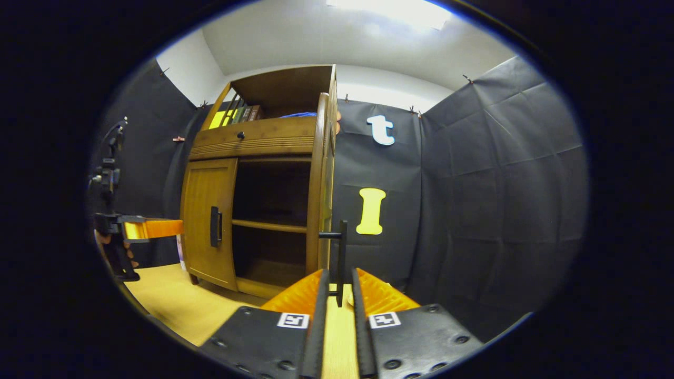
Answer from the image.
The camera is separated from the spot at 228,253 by 42.5 centimeters.
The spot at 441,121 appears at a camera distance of 95.4 centimeters.
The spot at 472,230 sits 66.9 centimeters from the camera.
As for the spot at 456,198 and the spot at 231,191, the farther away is the spot at 456,198.
